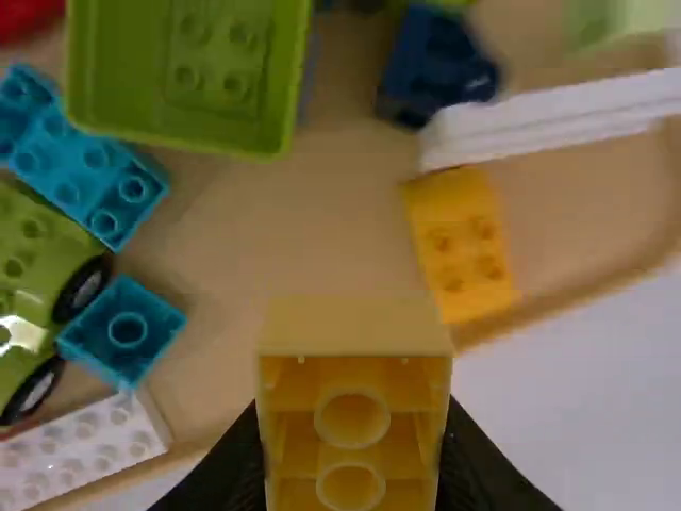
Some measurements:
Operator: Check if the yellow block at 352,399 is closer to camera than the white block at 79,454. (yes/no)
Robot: Yes
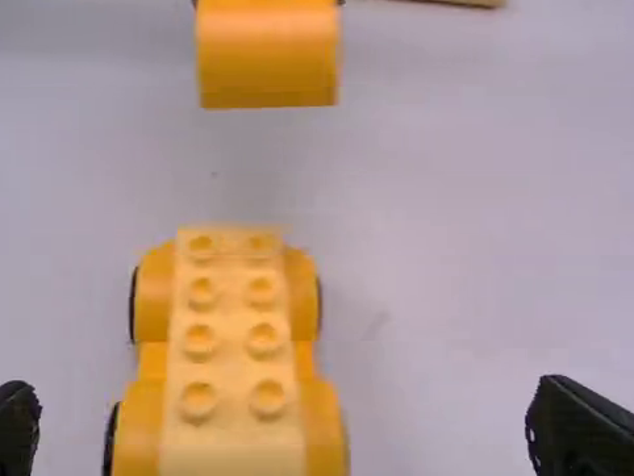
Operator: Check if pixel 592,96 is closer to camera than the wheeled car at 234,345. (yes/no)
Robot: No
